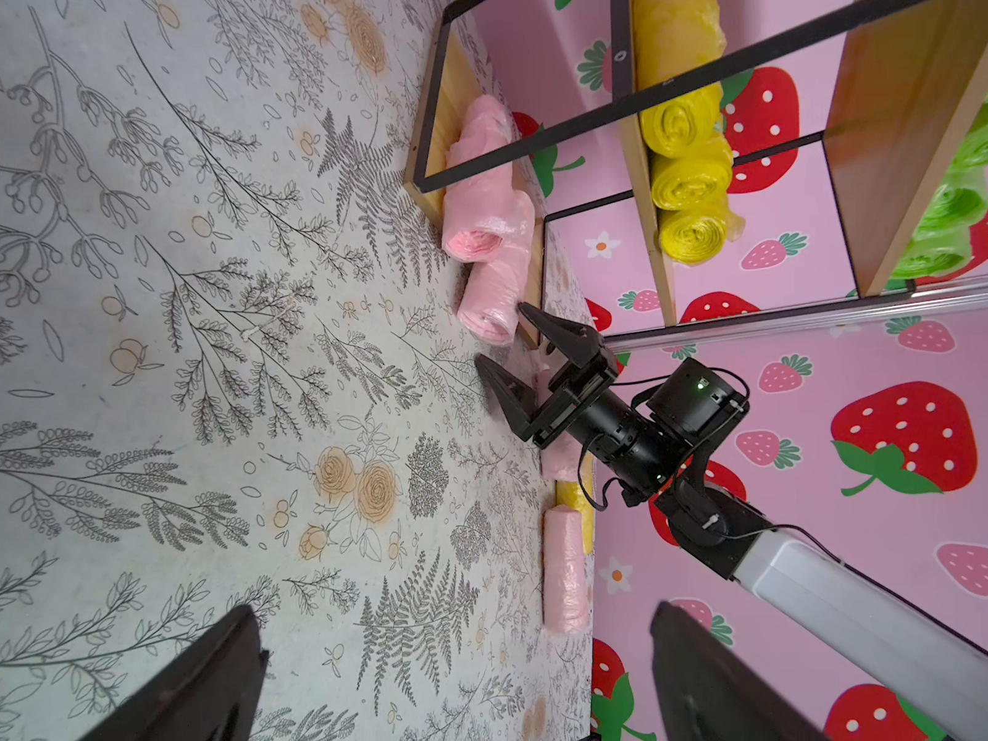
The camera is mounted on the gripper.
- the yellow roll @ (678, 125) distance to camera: 274 millimeters
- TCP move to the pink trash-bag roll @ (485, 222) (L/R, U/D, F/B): right: 17 millimeters, up: 46 millimeters and forward: 296 millimeters
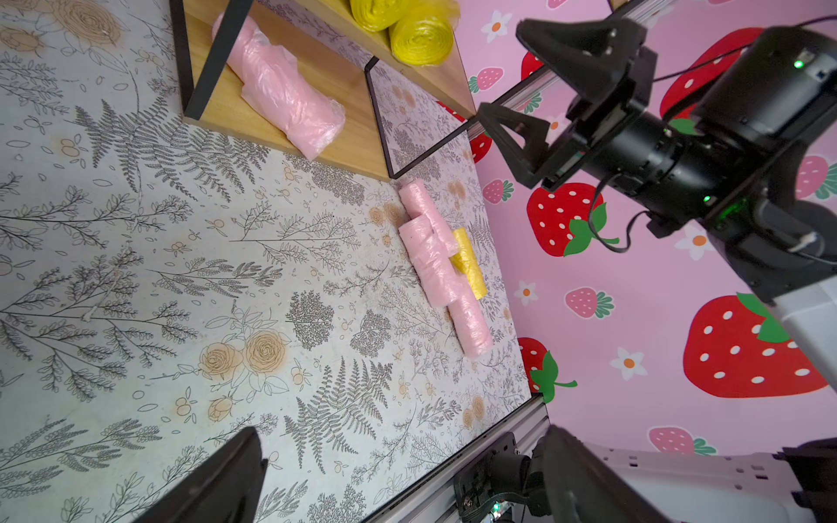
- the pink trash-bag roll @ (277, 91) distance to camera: 311 millimeters
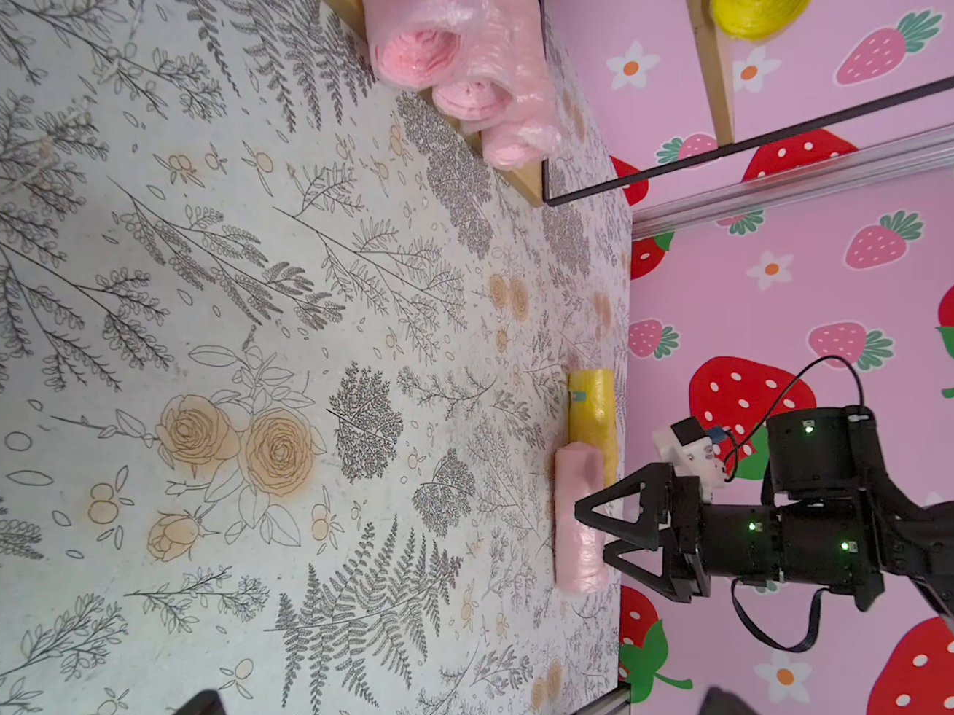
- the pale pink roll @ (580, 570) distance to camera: 484 millimeters
